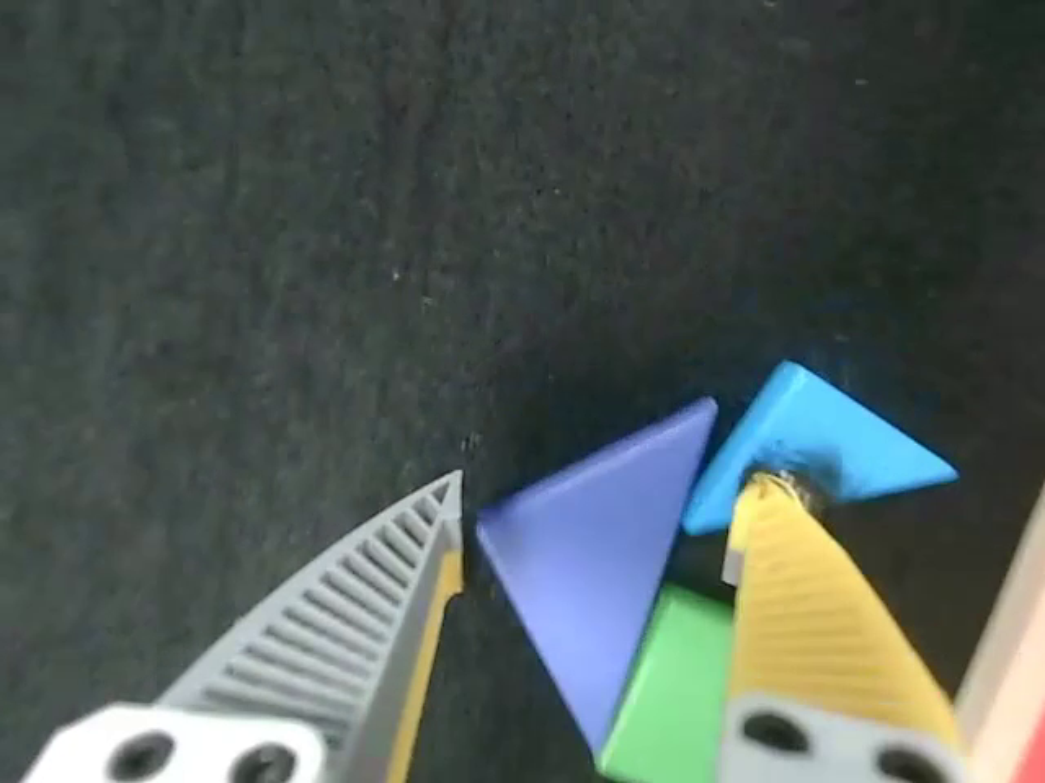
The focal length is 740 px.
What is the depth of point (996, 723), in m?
0.134
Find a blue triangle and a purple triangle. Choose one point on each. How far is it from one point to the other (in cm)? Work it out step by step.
Blue triangle: pixel (825, 449), depth ≈ 12.5 cm
Purple triangle: pixel (598, 553), depth ≈ 12.4 cm
Gap across the image ≈ 4.2 cm
Depth gap = 12.5 − 12.4 = 0.1 cm
Straight-line distance = √(gap across the image² + depth gap²) = √(4.2² + 0.1²) = 4.2 cm
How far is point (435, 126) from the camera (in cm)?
12.6
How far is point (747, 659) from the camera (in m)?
0.085
